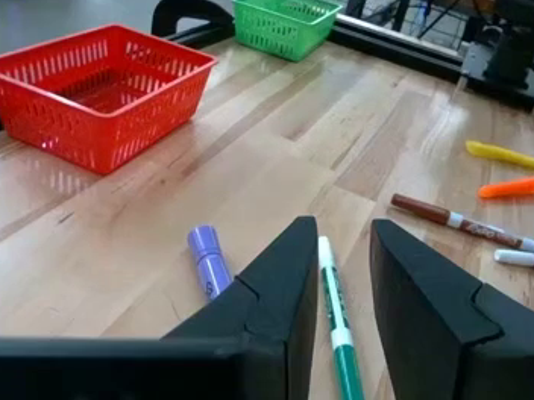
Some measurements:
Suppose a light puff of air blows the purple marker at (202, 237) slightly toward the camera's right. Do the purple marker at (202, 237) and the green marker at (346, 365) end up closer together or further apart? closer together
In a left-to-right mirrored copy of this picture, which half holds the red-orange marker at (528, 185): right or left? left
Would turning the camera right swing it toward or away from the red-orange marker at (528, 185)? toward
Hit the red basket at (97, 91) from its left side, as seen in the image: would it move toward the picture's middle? yes
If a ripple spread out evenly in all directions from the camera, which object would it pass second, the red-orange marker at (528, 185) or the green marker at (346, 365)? the red-orange marker
